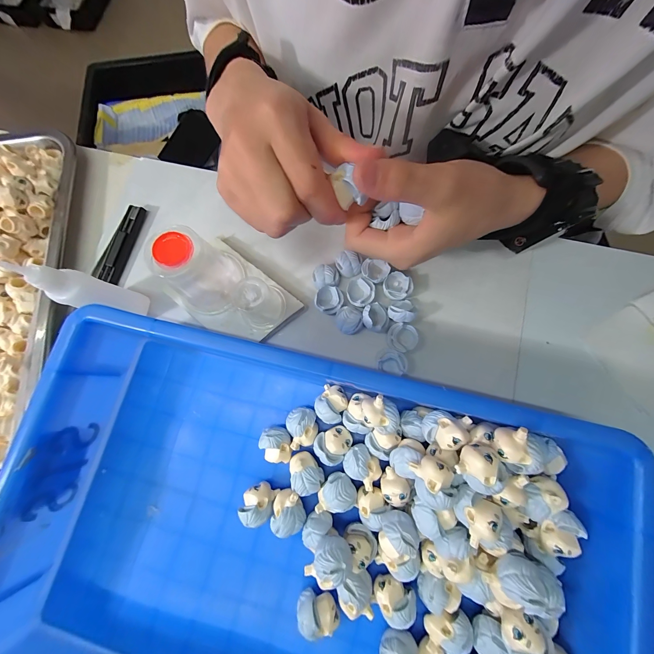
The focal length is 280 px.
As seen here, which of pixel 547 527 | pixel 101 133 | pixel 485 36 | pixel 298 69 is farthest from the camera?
pixel 101 133

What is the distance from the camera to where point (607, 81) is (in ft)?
0.500

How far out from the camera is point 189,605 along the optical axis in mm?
199

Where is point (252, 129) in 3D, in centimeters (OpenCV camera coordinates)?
(-3.7, -9.9, 13.9)

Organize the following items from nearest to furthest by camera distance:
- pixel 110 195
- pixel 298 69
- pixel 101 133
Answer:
pixel 298 69
pixel 110 195
pixel 101 133

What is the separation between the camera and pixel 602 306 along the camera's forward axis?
23.1cm

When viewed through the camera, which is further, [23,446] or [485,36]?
[23,446]

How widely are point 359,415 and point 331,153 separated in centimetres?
16.8

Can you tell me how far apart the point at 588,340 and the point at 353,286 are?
19.8cm

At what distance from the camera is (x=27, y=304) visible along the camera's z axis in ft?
0.805

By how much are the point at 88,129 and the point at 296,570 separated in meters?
0.765

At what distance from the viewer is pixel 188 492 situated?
219 mm

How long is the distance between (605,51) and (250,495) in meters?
0.340

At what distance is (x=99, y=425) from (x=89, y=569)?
105 mm

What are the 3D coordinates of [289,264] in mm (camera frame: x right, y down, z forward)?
(-35, -58, 259)

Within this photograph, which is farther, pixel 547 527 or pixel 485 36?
pixel 547 527

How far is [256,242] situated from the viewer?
0.875 ft

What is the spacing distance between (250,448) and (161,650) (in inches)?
5.67

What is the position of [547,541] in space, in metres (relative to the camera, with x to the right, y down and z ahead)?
(0.133, 0.129, 0.167)

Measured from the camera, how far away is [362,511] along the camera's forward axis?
0.628 ft

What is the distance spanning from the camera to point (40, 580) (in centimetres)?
20.3

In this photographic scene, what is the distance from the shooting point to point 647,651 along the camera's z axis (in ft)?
0.440

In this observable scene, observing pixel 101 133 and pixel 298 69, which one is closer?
pixel 298 69
